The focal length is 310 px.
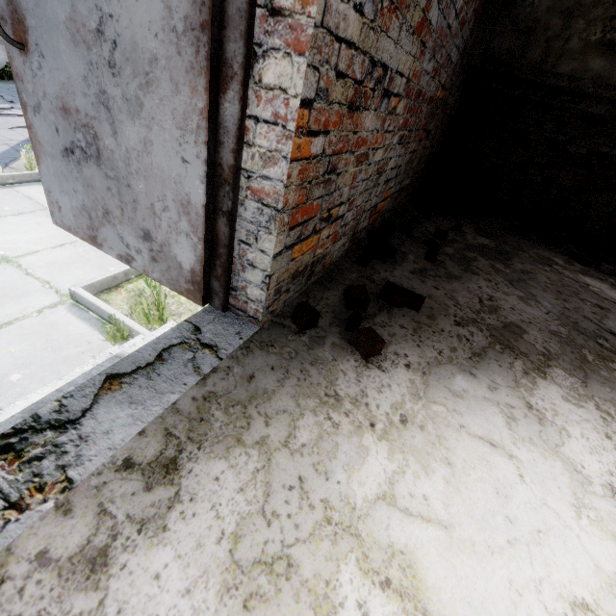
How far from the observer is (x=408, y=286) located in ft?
7.48

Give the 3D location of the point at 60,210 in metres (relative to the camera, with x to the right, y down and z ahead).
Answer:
(-1.42, -0.56, 1.77)

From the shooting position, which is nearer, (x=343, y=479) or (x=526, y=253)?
(x=343, y=479)

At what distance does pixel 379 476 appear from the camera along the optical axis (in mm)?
1074

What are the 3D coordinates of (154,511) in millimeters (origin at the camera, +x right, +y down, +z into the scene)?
(-424, 563, 852)

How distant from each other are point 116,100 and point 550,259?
14.4 feet

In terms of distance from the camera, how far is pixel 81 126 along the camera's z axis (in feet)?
4.56

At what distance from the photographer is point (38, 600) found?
2.23 ft

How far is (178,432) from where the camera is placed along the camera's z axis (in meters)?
1.04

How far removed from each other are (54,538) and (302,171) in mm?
1341

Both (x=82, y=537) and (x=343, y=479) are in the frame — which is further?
(x=343, y=479)

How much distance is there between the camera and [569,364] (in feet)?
6.32

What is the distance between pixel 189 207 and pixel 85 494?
105 cm

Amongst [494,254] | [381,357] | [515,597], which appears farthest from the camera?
[494,254]

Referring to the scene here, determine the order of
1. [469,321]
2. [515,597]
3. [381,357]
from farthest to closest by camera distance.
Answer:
[469,321] → [381,357] → [515,597]

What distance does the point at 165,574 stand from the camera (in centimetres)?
76

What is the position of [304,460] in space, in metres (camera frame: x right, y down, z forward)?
(-0.01, 0.53, 1.06)

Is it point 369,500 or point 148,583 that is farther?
point 369,500

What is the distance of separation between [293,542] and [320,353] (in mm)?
774

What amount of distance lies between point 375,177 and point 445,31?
1.08 meters

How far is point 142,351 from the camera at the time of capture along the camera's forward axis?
1271 mm

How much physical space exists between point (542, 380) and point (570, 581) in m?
1.03

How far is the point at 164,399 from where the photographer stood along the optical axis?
3.68 feet
